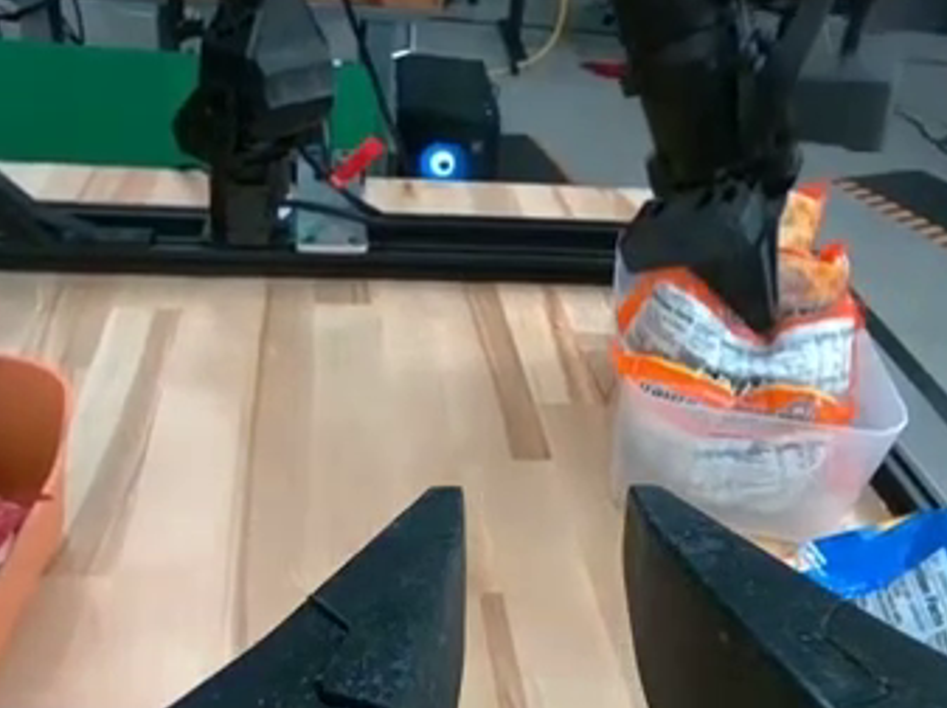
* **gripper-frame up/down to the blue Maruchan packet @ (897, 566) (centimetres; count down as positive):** +10.1
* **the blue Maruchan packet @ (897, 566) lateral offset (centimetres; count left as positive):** -12.2
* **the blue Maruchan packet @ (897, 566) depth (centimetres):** 28.8
